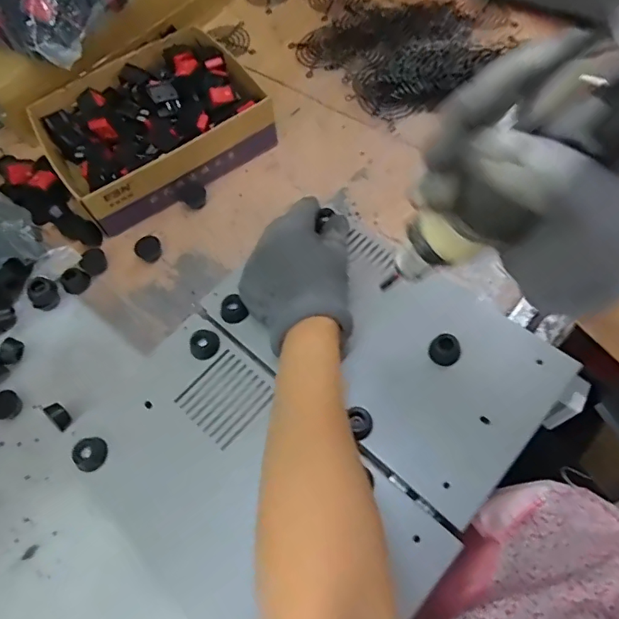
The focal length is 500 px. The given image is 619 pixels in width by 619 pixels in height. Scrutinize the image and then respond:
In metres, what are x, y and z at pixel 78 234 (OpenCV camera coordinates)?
(-0.228, -0.074, 0.492)

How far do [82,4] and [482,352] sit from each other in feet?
1.682

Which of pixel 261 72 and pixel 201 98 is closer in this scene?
pixel 201 98

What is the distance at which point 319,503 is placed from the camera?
25.8 cm

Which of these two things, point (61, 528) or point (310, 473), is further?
point (61, 528)

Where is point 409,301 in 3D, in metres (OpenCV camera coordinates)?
(0.087, -0.007, 0.434)

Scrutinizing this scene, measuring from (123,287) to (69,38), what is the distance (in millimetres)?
256

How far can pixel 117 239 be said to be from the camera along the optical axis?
0.488 m

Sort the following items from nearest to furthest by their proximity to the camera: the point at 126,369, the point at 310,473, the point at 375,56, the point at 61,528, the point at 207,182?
the point at 310,473, the point at 61,528, the point at 126,369, the point at 207,182, the point at 375,56

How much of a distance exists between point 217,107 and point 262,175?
0.086 metres

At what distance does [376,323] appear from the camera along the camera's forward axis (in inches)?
17.48

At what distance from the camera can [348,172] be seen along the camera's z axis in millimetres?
508

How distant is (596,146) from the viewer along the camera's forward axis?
0.173 m

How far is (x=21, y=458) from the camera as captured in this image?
15.93 inches

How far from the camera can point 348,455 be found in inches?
11.91

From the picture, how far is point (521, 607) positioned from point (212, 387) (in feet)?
1.110

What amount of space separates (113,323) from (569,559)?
473 mm

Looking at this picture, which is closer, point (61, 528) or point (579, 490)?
point (61, 528)

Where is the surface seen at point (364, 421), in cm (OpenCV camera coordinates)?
(4.0, 8.3, 36.6)

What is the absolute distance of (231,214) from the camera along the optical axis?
0.496 m

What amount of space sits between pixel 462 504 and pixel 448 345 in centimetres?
13.8

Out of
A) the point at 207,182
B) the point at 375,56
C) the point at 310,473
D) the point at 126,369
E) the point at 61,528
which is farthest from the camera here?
the point at 375,56

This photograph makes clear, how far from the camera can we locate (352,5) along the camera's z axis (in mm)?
619
